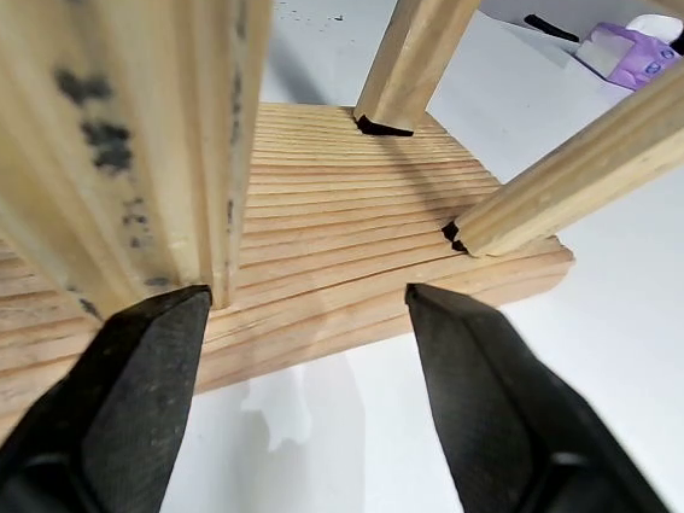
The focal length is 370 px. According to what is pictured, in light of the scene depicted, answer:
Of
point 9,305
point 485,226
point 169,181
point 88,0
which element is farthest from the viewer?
point 485,226

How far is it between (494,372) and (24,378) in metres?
0.115

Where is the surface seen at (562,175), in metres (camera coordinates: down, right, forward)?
(-0.030, 0.082, 0.143)

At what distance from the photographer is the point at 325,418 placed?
0.130 m

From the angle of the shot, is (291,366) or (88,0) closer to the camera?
(88,0)

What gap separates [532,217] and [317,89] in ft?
0.632

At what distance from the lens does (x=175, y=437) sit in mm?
76

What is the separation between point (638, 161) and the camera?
0.415 ft

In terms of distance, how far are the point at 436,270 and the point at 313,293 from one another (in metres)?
0.061

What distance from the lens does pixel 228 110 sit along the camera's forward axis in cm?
6.4

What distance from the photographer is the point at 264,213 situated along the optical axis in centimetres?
15.7

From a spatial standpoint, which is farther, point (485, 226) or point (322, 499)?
point (485, 226)

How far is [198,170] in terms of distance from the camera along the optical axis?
0.226 ft

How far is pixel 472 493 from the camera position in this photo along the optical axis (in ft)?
0.221

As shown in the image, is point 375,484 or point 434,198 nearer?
point 375,484

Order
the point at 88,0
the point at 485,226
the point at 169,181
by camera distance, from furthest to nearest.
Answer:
the point at 485,226 → the point at 169,181 → the point at 88,0

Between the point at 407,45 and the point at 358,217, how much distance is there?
94 millimetres

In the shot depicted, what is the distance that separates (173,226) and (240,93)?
0.031 meters

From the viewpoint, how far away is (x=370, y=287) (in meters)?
0.148

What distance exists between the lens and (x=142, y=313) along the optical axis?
0.072 metres

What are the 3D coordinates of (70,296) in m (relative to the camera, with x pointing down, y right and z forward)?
(0.010, -0.066, 0.085)

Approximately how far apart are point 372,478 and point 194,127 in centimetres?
11.9

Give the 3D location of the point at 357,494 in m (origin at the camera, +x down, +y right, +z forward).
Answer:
(0.078, 0.005, 0.117)
